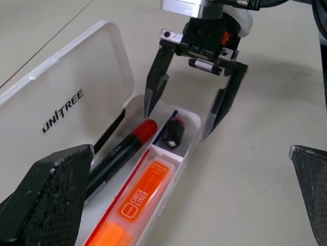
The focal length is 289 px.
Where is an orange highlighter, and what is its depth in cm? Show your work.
Location: (125, 223)
Edge pixels: (114, 205), (145, 226)
Size in the image = √((145 - 114)² + (226 - 205)²) = 37 px
Physical size ≈ 3.0 cm
Distance = focal length · physical size / size in the image = 289 · 3.0 / 37 = 23.4 cm
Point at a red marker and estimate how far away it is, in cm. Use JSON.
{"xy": [123, 149], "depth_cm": 27.9}
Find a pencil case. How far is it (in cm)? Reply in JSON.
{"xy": [43, 147], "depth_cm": 22.8}
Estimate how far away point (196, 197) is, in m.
0.272
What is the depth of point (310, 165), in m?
0.090
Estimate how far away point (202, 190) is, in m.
0.277
